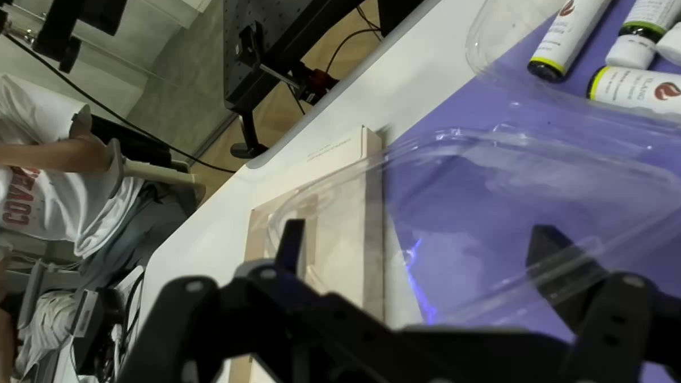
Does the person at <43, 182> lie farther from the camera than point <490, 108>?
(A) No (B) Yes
(B)
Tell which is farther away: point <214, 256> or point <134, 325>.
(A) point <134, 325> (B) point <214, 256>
(A)
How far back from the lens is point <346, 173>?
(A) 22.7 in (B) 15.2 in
(B)
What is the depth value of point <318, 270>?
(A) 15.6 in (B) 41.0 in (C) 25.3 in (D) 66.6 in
(A)
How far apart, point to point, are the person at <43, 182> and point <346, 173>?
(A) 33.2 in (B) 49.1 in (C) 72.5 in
(B)
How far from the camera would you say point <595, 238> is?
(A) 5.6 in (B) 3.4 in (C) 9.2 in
(C)
